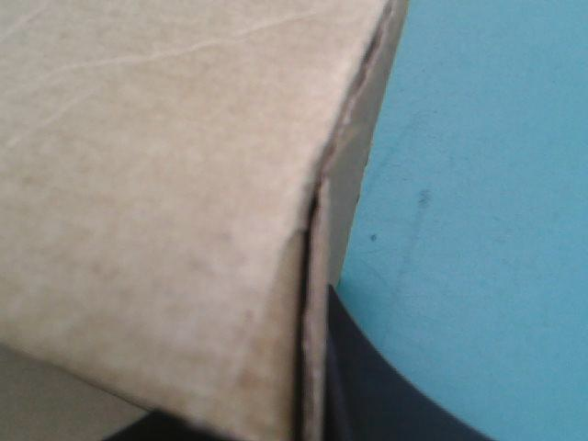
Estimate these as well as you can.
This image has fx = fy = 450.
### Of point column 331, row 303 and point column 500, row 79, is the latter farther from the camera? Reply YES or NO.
YES

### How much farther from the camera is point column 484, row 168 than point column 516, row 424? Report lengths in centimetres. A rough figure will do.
Around 5 cm

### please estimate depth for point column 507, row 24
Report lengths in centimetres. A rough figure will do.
Around 30 cm

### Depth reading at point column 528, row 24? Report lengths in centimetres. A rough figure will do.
Around 29 cm

